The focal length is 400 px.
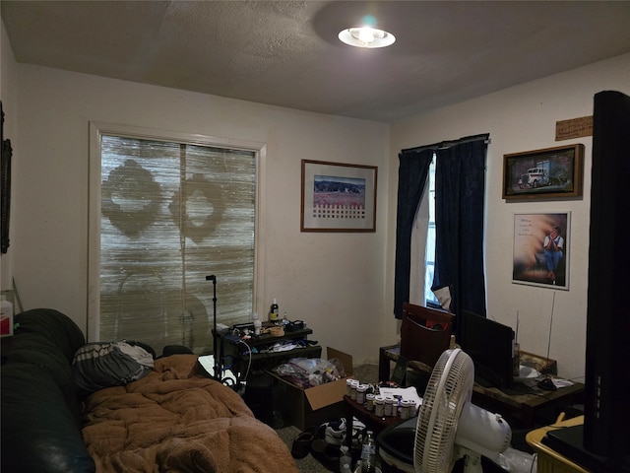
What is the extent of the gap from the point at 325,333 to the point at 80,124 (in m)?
2.69

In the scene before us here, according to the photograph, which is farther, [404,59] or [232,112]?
[232,112]

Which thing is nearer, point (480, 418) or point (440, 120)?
point (480, 418)

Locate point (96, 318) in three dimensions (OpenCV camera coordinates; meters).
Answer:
(-1.58, 0.60, 2.91)

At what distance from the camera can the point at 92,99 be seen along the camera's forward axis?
2.86 meters

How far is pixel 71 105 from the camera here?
2801 mm

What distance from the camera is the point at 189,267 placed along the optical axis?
3.25 meters

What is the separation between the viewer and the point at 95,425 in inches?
78.9

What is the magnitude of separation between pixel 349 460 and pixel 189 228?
2.05 m

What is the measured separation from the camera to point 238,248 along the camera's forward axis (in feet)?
11.4

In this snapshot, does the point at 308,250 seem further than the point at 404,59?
Yes

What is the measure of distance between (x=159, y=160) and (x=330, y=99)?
146cm

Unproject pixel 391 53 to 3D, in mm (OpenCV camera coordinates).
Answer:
(460, -1100, 2412)

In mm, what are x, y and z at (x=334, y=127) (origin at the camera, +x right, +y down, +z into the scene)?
(187, -1057, 3893)

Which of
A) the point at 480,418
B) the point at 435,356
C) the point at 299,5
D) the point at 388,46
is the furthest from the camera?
the point at 435,356

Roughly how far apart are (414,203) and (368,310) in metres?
1.21

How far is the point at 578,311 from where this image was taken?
2574 millimetres

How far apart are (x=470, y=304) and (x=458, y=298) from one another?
11 centimetres

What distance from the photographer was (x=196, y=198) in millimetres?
3262

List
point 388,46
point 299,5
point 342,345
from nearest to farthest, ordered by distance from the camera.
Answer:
point 299,5 → point 388,46 → point 342,345

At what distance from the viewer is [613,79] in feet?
7.95

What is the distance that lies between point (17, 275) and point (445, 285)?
10.4 ft

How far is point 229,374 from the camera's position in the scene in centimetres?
334
